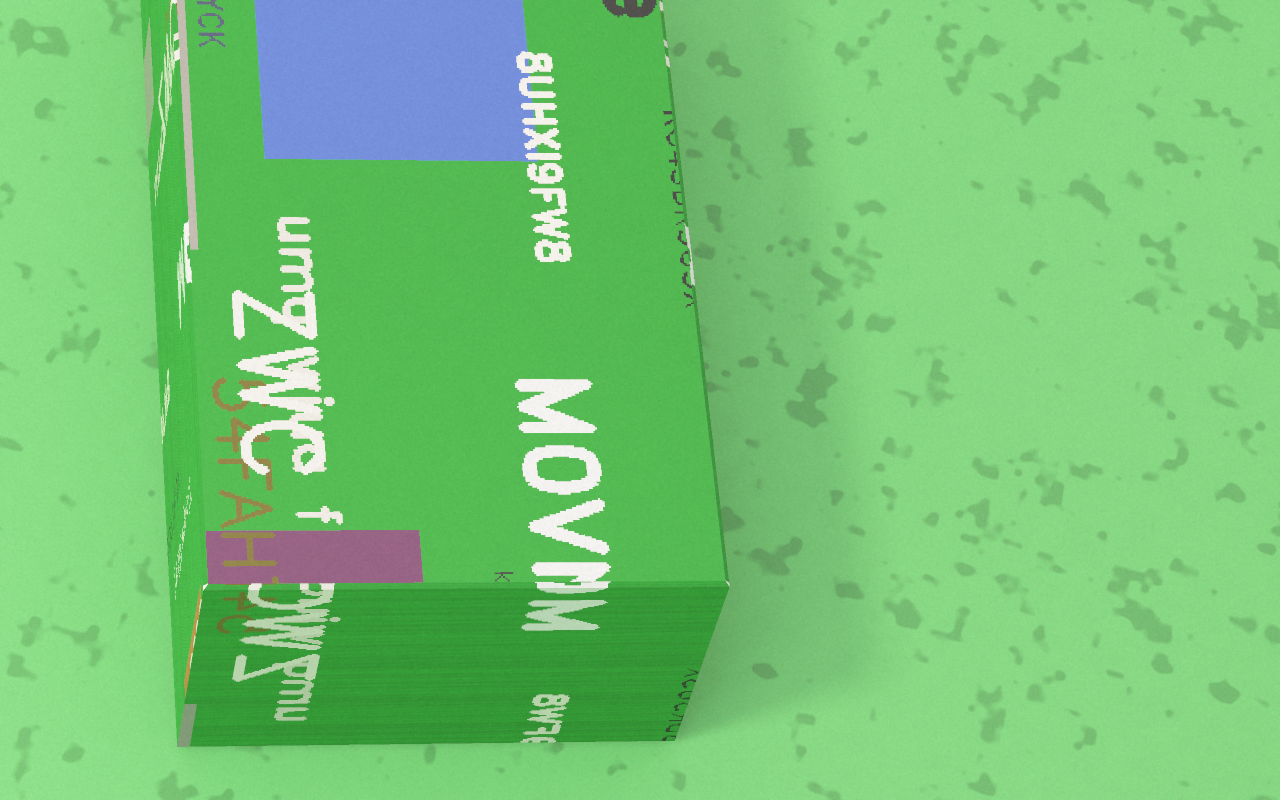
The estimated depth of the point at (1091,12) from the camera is 101cm.
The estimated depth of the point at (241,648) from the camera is 86cm.
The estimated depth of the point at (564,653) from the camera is 87cm.
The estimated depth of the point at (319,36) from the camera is 90cm.
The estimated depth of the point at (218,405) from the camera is 85cm.
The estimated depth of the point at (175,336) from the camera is 89cm.
